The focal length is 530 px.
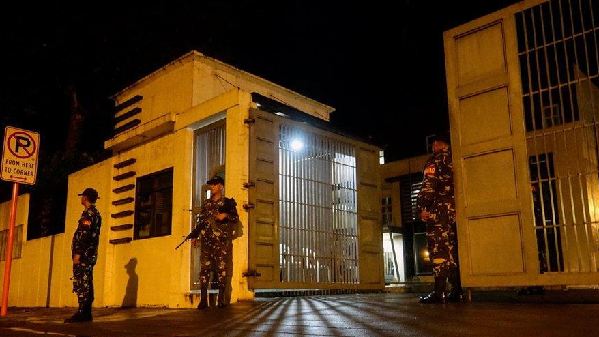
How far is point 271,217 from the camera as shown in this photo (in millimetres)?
8329

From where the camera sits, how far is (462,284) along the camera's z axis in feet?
19.0

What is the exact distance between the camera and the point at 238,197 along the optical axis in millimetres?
8012

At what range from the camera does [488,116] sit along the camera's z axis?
594cm

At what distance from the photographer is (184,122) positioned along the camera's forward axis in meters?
9.31

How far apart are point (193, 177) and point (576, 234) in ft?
20.0

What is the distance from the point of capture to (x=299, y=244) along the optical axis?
28.8 feet

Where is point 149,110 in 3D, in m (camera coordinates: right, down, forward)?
(-3.19, -1.24, 11.19)

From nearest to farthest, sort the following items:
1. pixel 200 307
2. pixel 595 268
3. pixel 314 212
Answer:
pixel 595 268 < pixel 200 307 < pixel 314 212

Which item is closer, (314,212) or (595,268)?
(595,268)

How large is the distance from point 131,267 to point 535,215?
7281 mm

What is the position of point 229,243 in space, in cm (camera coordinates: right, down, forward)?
(-106, 113, 800)

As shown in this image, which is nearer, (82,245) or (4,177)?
(82,245)

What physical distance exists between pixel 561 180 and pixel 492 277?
3.98 feet

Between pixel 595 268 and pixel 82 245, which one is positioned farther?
pixel 82 245

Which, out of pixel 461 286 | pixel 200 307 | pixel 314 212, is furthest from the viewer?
pixel 314 212

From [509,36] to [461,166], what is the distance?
150cm

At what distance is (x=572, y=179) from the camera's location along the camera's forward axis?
526cm

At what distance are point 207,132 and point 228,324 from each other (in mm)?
5077

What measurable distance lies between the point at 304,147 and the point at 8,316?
537 cm

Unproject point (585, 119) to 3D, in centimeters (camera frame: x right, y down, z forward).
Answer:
(278, -47, 519)

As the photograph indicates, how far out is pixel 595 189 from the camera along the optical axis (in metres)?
5.09

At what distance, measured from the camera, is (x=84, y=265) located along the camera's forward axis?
6.50 m
